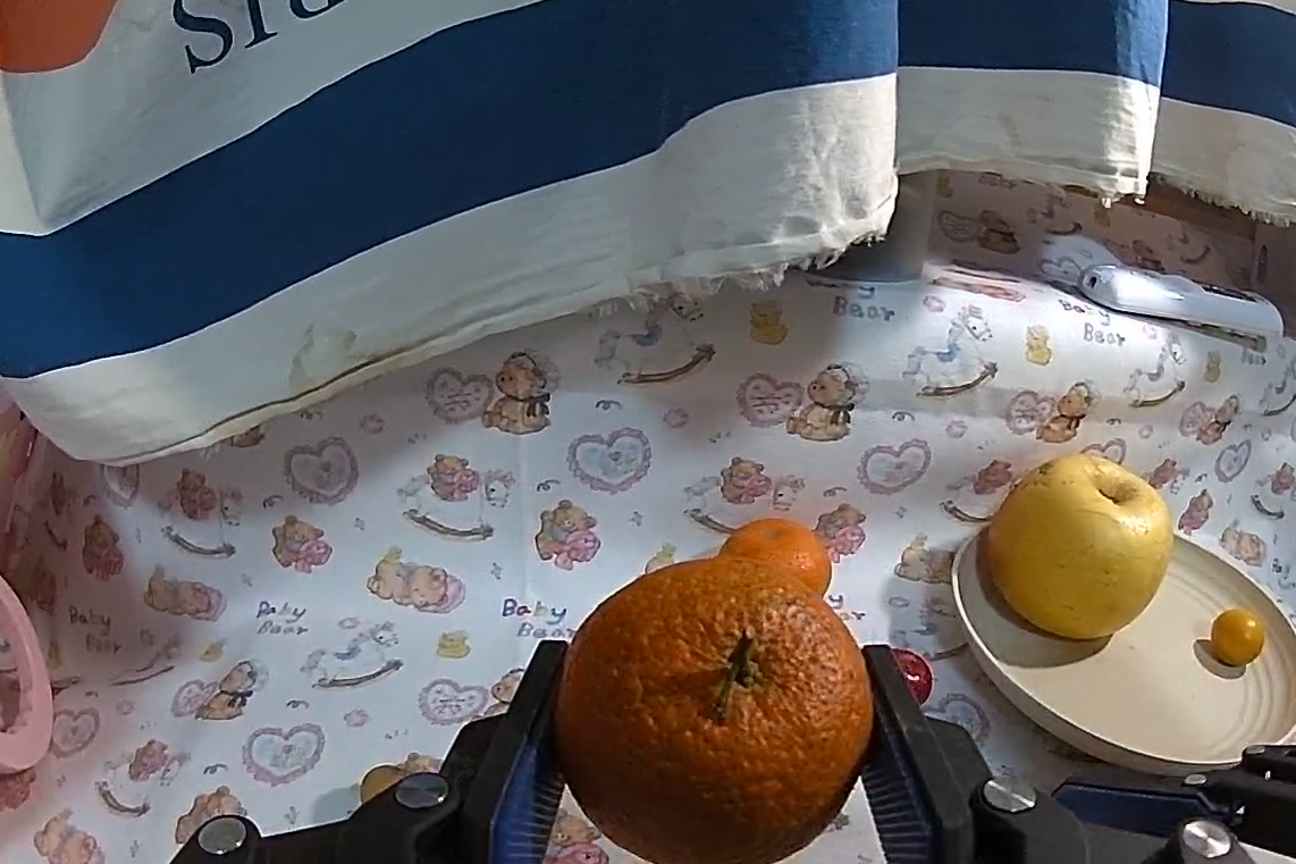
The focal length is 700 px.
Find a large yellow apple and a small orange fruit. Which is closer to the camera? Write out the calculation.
Large yellow apple: at (1079, 537), depth ≈ 26.5 cm
Small orange fruit: at (782, 543), depth ≈ 30.4 cm
Depths: 26.5 < 30.4
Answer: large yellow apple
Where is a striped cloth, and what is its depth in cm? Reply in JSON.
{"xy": [259, 66], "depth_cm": 17.8}
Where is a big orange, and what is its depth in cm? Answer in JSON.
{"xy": [713, 716], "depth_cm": 8.6}
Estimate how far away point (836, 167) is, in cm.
17.8
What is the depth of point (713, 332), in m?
0.282
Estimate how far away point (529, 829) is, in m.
0.082
